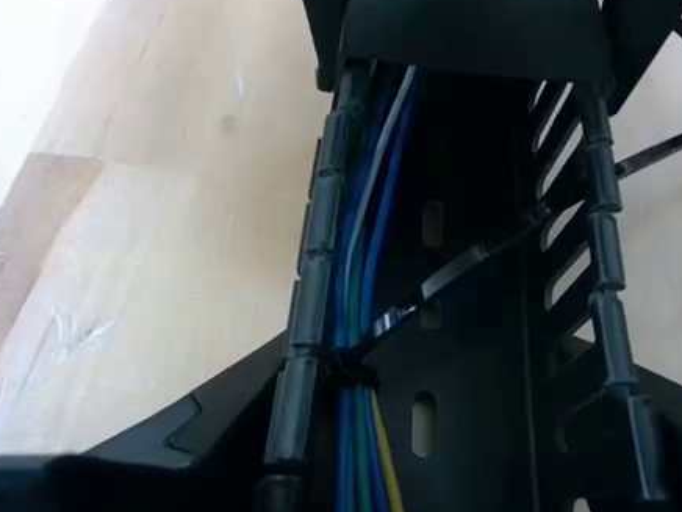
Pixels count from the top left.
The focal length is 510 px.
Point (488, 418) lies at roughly ten centimetres from the camera.
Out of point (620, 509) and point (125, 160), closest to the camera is point (620, 509).
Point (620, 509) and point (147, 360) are ten centimetres apart.
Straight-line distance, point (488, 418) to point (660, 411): four centimetres.
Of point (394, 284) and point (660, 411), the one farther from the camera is point (394, 284).
